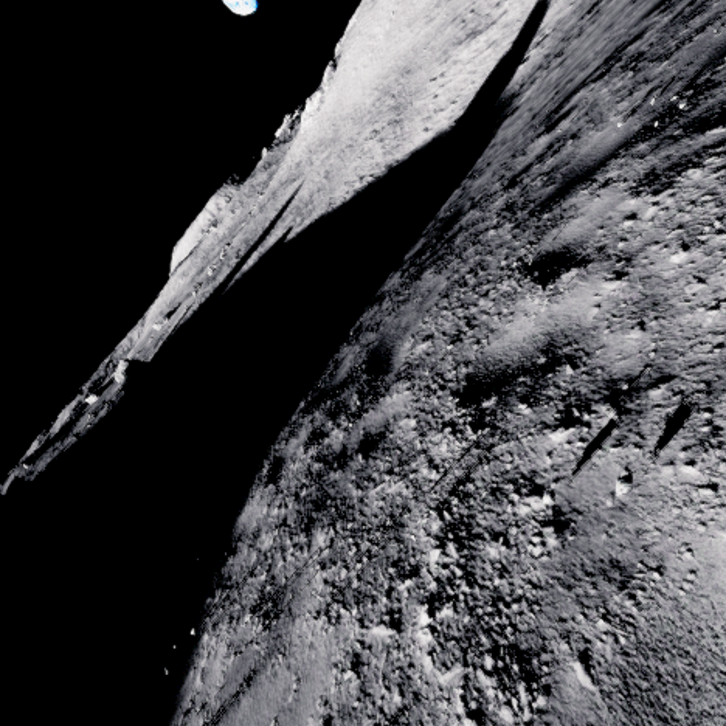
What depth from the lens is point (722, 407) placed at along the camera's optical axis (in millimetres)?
1767

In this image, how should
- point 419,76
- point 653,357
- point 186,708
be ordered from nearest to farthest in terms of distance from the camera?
point 653,357, point 186,708, point 419,76

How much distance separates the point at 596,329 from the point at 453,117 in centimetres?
3168

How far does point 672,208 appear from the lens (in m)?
2.68

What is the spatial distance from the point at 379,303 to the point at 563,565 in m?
6.97

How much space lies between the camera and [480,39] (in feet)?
109

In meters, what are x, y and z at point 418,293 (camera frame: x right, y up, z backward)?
(0.71, 0.91, -6.32)

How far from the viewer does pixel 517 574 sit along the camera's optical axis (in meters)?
2.10

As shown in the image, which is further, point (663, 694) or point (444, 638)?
point (444, 638)

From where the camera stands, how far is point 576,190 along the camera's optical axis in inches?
154

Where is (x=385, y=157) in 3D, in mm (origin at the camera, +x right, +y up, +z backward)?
(1873, 16748, -38807)

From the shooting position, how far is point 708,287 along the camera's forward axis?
214 centimetres

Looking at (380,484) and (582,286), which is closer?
(582,286)

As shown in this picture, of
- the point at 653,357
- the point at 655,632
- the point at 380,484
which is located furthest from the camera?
the point at 380,484

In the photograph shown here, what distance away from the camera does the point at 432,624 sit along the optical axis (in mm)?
2343

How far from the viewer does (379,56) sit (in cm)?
6186

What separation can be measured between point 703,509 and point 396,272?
859 centimetres

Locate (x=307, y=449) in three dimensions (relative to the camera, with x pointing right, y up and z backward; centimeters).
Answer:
(-60, -92, -559)

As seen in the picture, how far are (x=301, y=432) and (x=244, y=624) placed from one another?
286 cm

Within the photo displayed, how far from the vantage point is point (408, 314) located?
233 inches

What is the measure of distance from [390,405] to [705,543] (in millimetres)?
2948

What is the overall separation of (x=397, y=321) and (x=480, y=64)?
32322mm

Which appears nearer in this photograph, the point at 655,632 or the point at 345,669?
the point at 655,632
